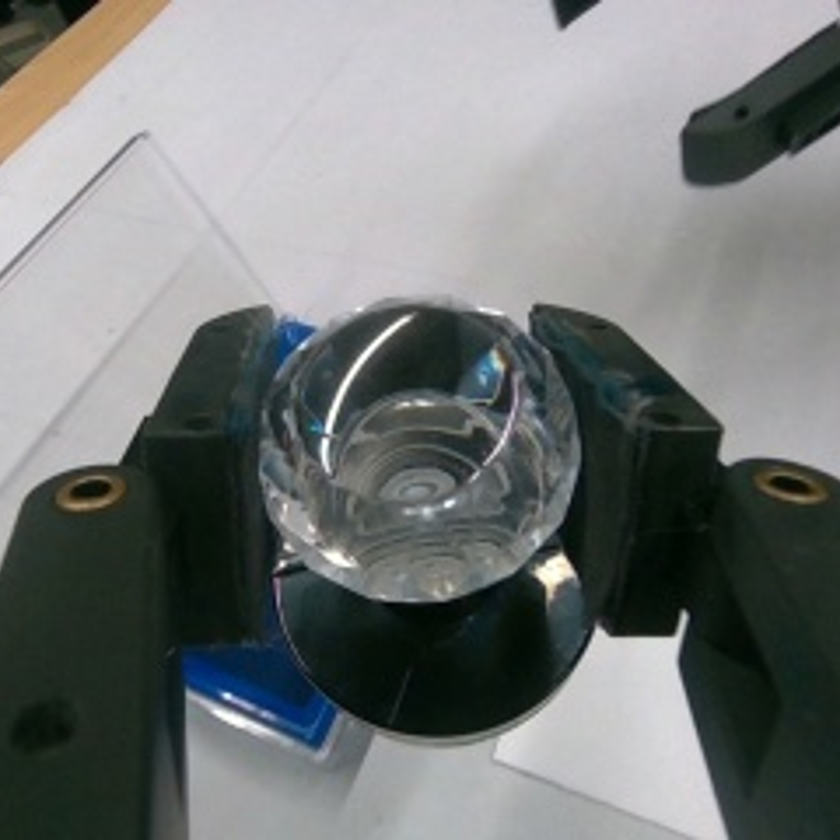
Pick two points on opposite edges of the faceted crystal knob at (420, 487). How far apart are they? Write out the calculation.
Real size ≈ 3.4 cm
Edges: (420, 302), (420, 600)
Apparent size = 600 − 302 = 298 px
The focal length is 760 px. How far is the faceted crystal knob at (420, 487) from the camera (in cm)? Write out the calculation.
Distance from the camera = focal length × real size ÷ apparent size = 760 × 3.4 ÷ 298 = 8.7 cm
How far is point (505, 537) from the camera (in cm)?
8.6
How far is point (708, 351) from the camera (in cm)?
27.0
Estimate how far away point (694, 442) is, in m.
0.079
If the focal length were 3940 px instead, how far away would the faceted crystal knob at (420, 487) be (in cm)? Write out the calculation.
Distance from the camera = focal length × real size ÷ apparent size = 3940 × 3.4 ÷ 298 = 45.0 cm
